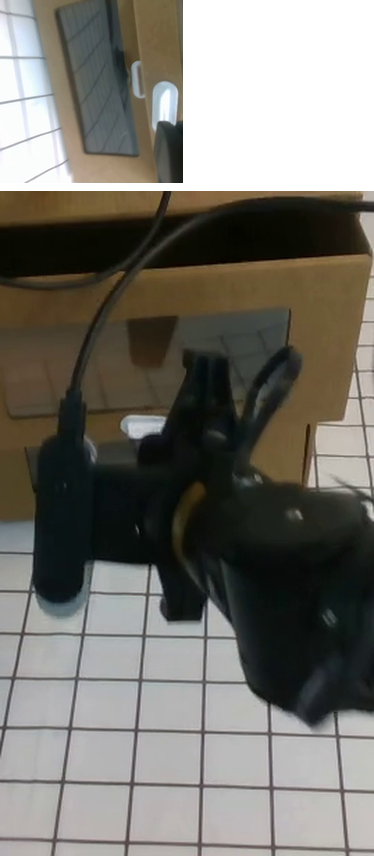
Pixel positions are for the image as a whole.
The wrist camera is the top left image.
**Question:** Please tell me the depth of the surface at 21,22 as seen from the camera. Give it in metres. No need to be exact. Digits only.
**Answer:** 0.27

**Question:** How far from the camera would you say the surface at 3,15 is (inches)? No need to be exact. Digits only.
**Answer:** 10

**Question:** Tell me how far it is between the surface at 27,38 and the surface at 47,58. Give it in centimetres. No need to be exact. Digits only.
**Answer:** 3

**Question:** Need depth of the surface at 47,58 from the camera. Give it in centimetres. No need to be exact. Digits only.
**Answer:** 29

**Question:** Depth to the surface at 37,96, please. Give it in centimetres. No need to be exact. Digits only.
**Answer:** 29

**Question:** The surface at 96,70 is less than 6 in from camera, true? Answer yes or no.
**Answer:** no

